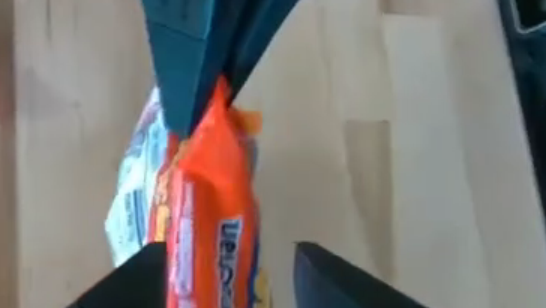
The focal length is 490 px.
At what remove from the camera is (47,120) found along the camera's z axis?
0.757ft

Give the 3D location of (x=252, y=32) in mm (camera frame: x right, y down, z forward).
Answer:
(-7, -38, 155)

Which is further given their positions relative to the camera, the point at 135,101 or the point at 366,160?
the point at 366,160

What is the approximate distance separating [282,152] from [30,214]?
137mm

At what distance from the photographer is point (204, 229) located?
0.144m

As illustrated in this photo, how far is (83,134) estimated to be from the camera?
0.774 ft

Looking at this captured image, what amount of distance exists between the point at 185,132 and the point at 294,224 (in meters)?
0.125

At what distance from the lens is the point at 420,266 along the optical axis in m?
0.291

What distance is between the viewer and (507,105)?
345 millimetres

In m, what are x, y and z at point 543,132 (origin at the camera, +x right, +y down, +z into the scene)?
(0.174, -0.013, 0.350)

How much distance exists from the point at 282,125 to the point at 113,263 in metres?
0.120

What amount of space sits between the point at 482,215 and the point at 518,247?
3.0 centimetres

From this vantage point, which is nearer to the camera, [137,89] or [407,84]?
[137,89]

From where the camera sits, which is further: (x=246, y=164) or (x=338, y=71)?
(x=338, y=71)

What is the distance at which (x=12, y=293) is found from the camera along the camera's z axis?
206 millimetres

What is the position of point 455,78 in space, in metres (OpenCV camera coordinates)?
(0.114, -0.047, 0.335)

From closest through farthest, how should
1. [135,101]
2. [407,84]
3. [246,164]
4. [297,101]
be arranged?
[246,164], [135,101], [297,101], [407,84]

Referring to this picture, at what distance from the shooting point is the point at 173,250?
0.140 metres

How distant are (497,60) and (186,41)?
26.7 centimetres

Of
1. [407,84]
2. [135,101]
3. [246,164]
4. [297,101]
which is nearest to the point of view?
[246,164]

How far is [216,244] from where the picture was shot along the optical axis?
5.70 inches

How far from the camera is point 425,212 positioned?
0.988ft

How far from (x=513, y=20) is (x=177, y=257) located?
12.12 inches
